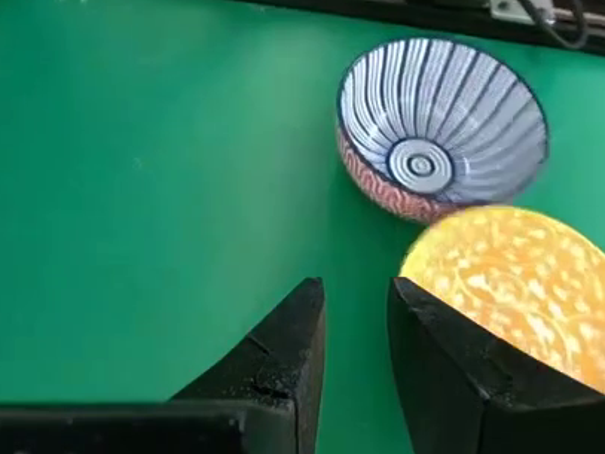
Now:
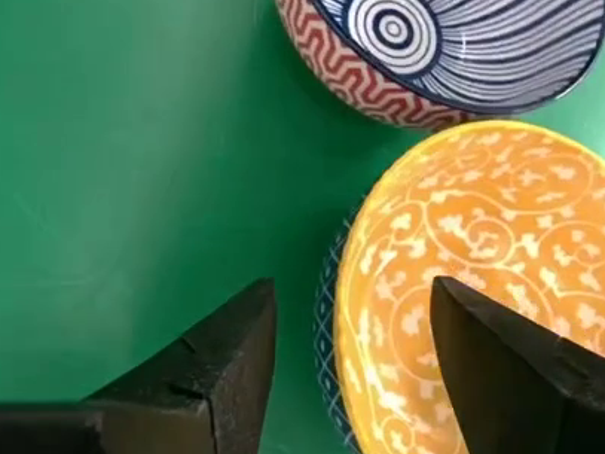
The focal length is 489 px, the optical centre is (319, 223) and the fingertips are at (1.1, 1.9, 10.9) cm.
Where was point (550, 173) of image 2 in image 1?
[529, 235]
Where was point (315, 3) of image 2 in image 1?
[364, 161]
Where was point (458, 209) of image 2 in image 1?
[479, 269]
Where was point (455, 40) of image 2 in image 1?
[462, 165]
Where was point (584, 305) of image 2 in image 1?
[583, 324]
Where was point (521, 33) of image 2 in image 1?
[504, 156]
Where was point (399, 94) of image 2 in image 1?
[420, 203]
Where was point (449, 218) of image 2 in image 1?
[475, 276]
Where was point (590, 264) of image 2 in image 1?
[579, 294]
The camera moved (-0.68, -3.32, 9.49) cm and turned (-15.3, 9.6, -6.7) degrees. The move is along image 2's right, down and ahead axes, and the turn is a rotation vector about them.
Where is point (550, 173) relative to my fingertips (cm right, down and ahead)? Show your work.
Match in image 1: (529, 235)
Lens distortion: small
Corrected for the turn = (529, 235) rotated by (15.3, -9.6, 6.7) degrees = (446, 124)
Parallax in x = 446 - 550 = -104 px
Pixels from centre = 446 - 319 = 127 px
Depth = (focal length * move right - pixels from centre * move ahead) / parallax = (489 * (-0.68) - 127 * 9.49) / (-104) = (-332.52 - 1205.23) / (-104) = -1537.75 / (-104) = 14.8 cm
Right of the camera = (x - centre x) * depth / focal length = (550 - 319) * 14.8 / 489 = 7.0 cm
Down from the camera = (y - centre y) * depth / focal length = (173 - 223) * 14.8 / 489 = -1.5 cm
Offset = (right, down, depth) - fingertips = (7.0, -1.5, 14.8) - (1.1, 1.9, 10.9) = (5.9, -3.4, 3.9) cm
Is that point where the fingertips would close? no
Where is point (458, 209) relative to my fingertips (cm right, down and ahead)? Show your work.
Match in image 1: (479, 269)
Lens distortion: small
Corrected for the turn = (479, 269) rotated by (15.3, -9.6, 6.7) degrees = (394, 151)
Parallax in x = 394 - 458 = -64 px
Pixels from centre = 394 - 319 = 75 px
Depth = (focal length * move right - pixels from centre * move ahead) / parallax = (489 * (-0.68) - 75 * 9.49) / (-64) = (-332.52 - 711.75) / (-64) = -1044.27 / (-64) = 16.3 cm
Right of the camera = (x - centre x) * depth / focal length = (458 - 319) * 16.3 / 489 = 4.6 cm
Down from the camera = (y - centre y) * depth / focal length = (209 - 223) * 16.3 / 489 = -0.5 cm
Offset = (right, down, depth) - fingertips = (4.6, -0.5, 16.3) - (1.1, 1.9, 10.9) = (3.5, -2.4, 5.4) cm
Is that point where the fingertips would close? no
